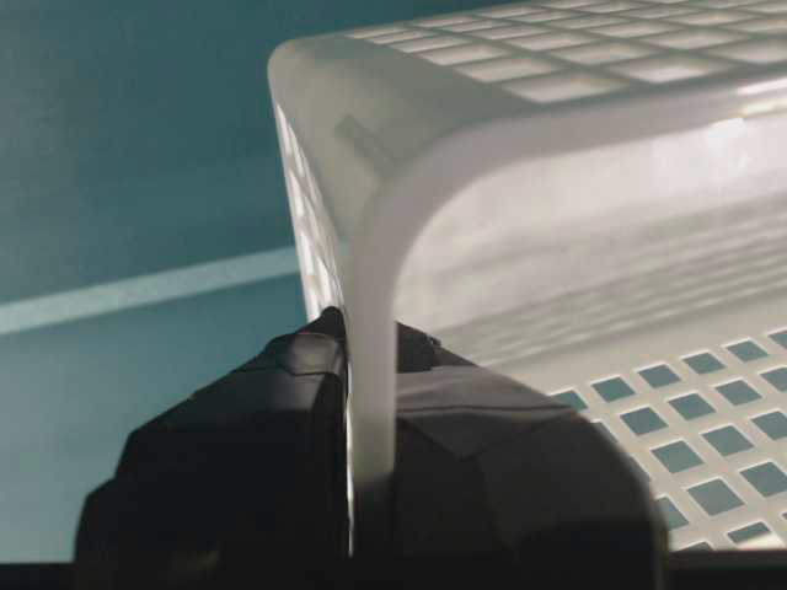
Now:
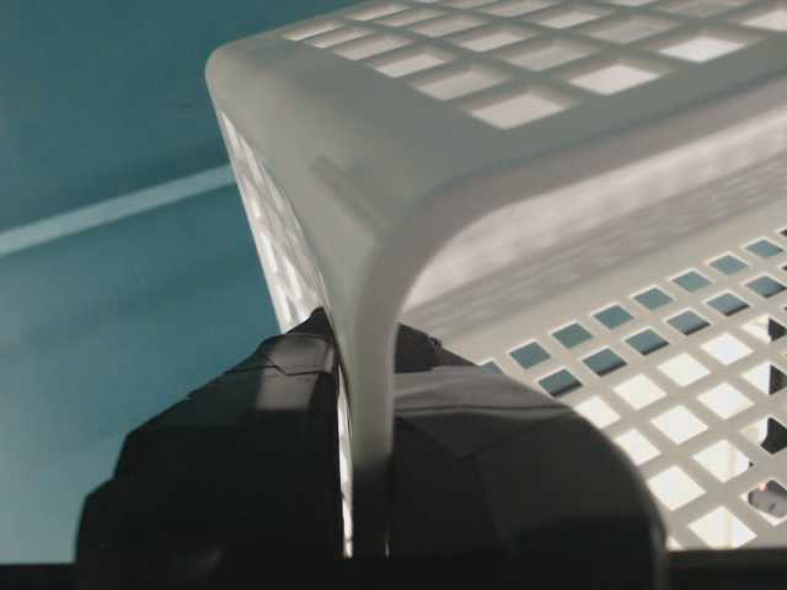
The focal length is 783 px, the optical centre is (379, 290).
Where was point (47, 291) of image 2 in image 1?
[106, 378]
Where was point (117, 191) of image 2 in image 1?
[227, 248]
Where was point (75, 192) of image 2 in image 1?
[166, 244]
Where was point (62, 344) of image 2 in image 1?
[117, 449]
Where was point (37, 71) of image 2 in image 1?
[135, 62]
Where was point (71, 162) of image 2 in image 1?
[167, 202]
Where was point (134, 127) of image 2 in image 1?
[266, 159]
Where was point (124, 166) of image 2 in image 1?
[243, 214]
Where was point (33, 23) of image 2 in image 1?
out of view
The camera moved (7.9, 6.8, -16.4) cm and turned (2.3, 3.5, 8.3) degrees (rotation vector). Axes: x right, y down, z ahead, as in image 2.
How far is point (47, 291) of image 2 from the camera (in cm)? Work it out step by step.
Same point in image 1: (106, 378)
Lens distortion: small
Without the rotation = (106, 378) rotated by (-2.3, -3.5, -8.3) degrees = (68, 456)
Disparity in y = 456 − 291 = 165 px
Pixels from centre = 456 − 290 = 166 px
Depth = (focal length × move down − pixels from centre × move ahead) ÷ disparity = (783 × 6.8 − 166 × (-16.4)) ÷ 165 = (5324.4 − (-2722.4)) ÷ 165 = 8046.8 ÷ 165 = 48.8 cm
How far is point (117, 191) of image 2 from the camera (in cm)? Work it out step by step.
Same point in image 1: (227, 248)
Lens distortion: small
Without the rotation = (227, 248) rotated by (-2.3, -3.5, -8.3) degrees = (175, 305)
Disparity in y = 305 − 191 = 114 px
Pixels from centre = 305 − 290 = 15 px
Depth = (focal length × move down − pixels from centre × move ahead) ÷ disparity = (783 × 6.8 − 15 × (-16.4)) ÷ 114 = (5324.4 − (-246)) ÷ 114 = 5570.4 ÷ 114 = 48.9 cm
